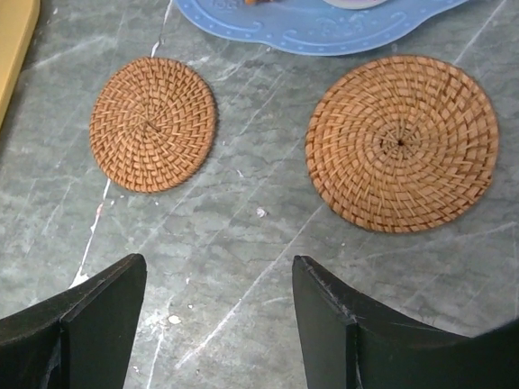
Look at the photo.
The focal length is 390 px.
Range to the wicker coaster at (402, 137) (centimeters)?
Answer: 23.1 cm
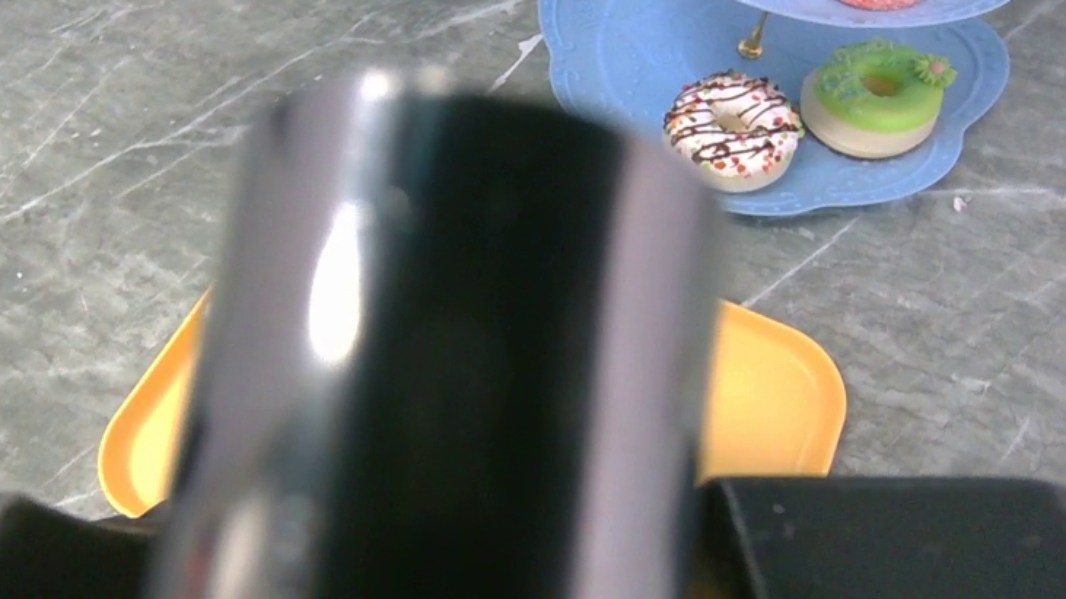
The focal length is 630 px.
Range to the sprinkled doughnut at (735, 131) (centimeters)?
Answer: 32.8 cm
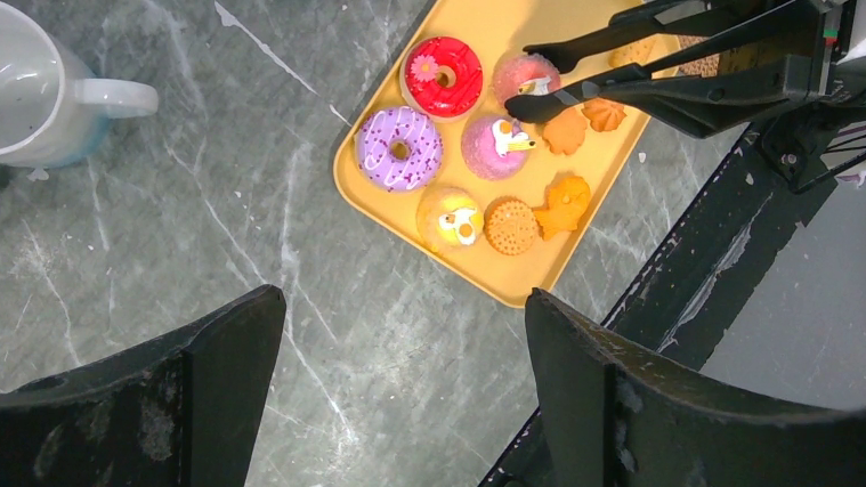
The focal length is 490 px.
Range to the yellow tray at (515, 3) (centimeters)?
Answer: 43.3 cm
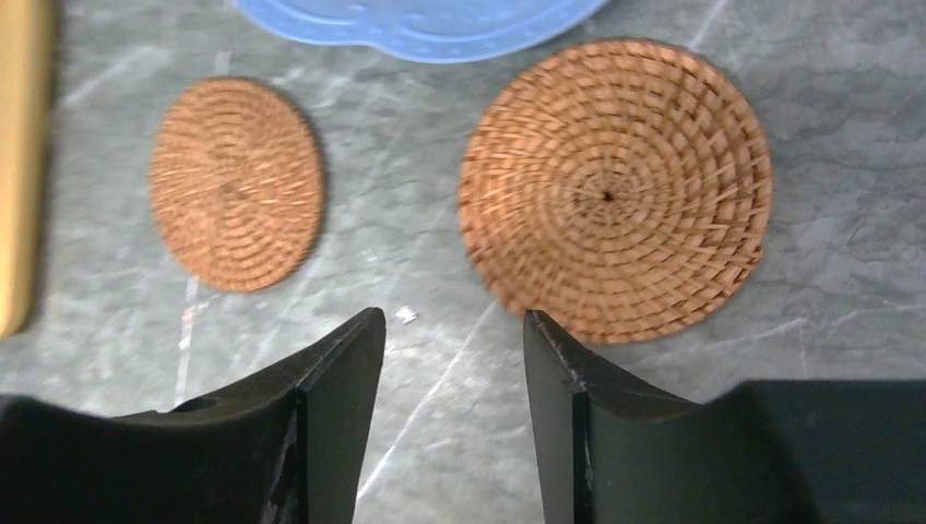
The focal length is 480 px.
Range to the wicker coaster at (615, 179) (centimeters)?
Answer: 16.6 cm
